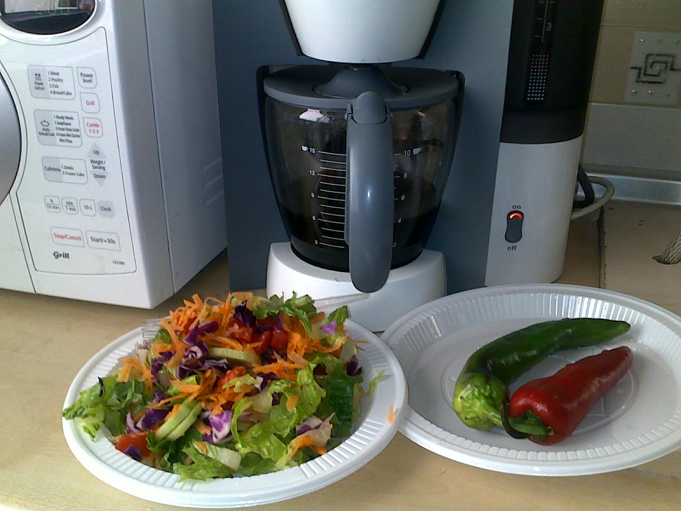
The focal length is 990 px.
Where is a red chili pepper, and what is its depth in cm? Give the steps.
Location: (568, 394)
Opposite edges: (514, 426), (632, 353)
Apparent span = sqrt((632 - 514)**2 + (426 - 353)**2) = 139 px
Physical span ~ 8.6 cm
Depth = focal length * physical span / apparent span = 990 * 8.6 / 139 = 61.3 cm
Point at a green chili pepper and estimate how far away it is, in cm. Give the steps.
Location: (516, 362)
Opposite edges: (455, 411), (622, 321)
Apparent span = sqrt((622 - 455)**2 + (411 - 321)**2) = 190 px
Physical span ~ 12.4 cm
Depth = focal length * physical span / apparent span = 990 * 12.4 / 190 = 64.6 cm
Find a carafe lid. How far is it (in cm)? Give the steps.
Location: (360, 81)
Opposite edges: (263, 86), (462, 86)
Apparent span = 462 - 263 = 199 px
Physical span ~ 13.3 cm
Depth = focal length * physical span / apparent span = 990 * 13.3 / 199 = 66.2 cm
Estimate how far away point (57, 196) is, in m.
0.680
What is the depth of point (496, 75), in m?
0.676
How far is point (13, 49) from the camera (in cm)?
63.9
